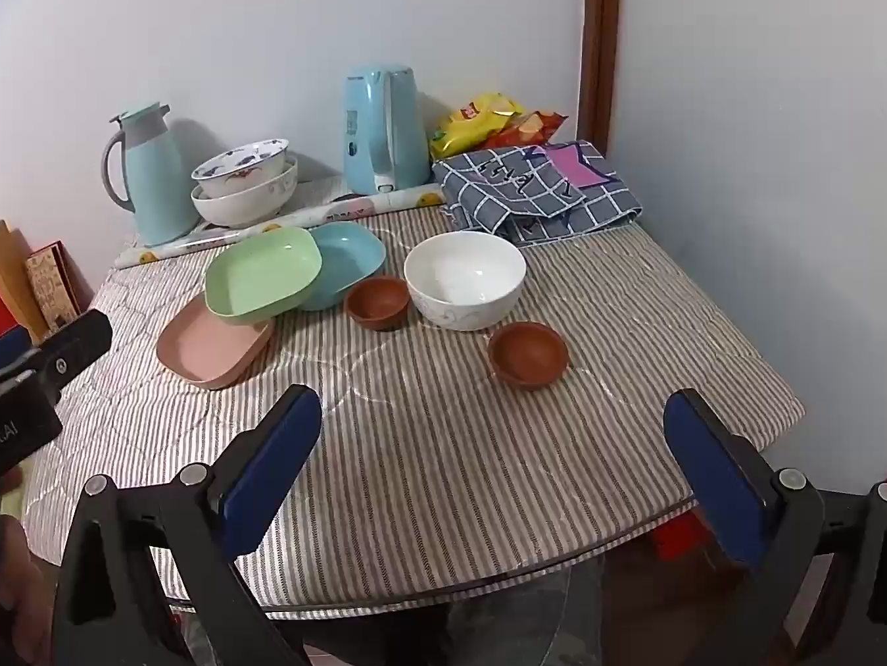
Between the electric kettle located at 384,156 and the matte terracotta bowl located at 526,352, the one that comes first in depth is the matte terracotta bowl.
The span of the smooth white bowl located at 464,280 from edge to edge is 0.119 m.
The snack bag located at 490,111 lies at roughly 0.667 m from the camera.
